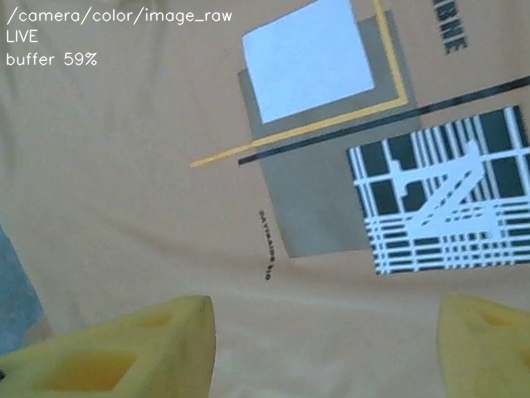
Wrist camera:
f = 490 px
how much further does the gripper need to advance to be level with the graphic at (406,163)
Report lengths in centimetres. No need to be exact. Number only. 10
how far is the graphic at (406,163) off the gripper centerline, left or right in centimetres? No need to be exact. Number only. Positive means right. 3
